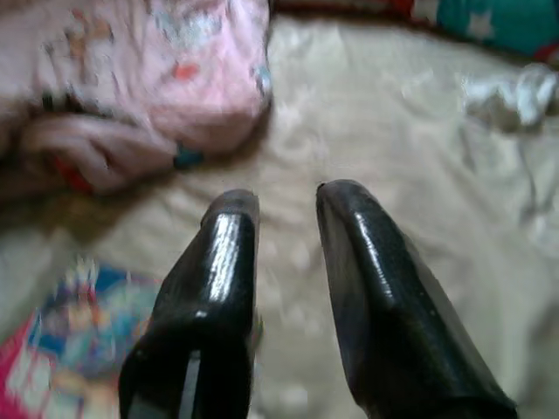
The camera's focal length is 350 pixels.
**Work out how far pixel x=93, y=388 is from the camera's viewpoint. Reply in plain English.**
Pixel x=93, y=388 appears at a camera distance of 0.264 m.

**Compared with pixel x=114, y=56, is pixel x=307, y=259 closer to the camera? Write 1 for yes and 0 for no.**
1

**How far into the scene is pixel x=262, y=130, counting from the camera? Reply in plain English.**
The distance between the lens and pixel x=262, y=130 is 0.516 m.

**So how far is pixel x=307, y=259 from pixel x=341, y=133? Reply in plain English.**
A straight line from pixel x=307, y=259 to pixel x=341, y=133 would be 0.235 m long.

